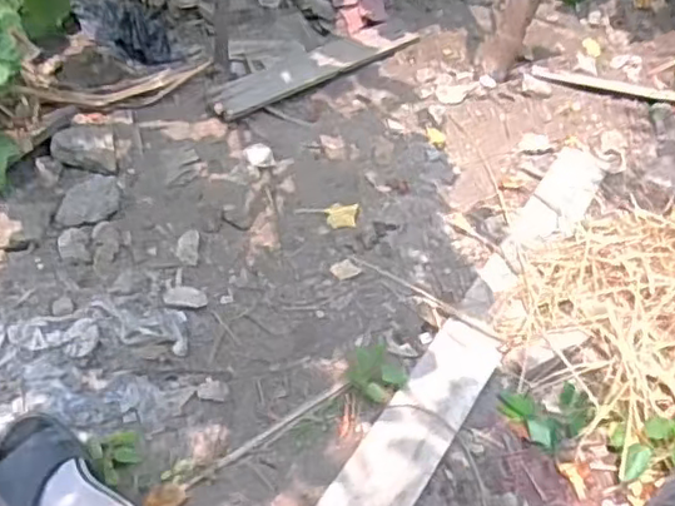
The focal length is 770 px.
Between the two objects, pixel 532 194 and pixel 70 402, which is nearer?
pixel 70 402

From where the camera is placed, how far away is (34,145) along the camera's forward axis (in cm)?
141.0

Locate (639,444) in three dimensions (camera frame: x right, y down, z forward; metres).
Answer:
(0.439, 0.278, 1.113)

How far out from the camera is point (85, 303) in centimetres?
125.8

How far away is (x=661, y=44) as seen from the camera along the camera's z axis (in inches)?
76.49

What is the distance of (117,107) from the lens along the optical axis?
1.541 meters

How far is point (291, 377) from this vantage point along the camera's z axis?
1189mm

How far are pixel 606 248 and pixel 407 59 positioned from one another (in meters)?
0.658

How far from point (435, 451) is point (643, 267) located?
1.750ft

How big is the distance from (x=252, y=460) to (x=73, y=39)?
1014 millimetres

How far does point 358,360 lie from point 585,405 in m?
0.353

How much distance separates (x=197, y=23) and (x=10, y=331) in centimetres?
83.3

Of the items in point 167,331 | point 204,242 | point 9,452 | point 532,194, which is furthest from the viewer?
point 532,194

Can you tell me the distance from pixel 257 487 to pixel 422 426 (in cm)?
25.7

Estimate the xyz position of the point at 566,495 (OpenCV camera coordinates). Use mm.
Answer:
(325, 344, 1087)

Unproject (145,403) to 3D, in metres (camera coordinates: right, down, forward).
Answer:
(-0.280, 0.221, 1.128)

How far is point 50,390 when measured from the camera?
1.130m

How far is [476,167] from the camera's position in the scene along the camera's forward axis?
1595mm

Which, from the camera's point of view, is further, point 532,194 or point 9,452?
point 532,194

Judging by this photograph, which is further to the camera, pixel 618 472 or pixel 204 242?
pixel 204 242

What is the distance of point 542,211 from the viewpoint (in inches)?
59.73

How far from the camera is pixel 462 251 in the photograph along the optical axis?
1.432m

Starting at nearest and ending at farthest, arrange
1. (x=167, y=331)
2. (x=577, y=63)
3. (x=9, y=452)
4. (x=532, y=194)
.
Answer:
1. (x=9, y=452)
2. (x=167, y=331)
3. (x=532, y=194)
4. (x=577, y=63)
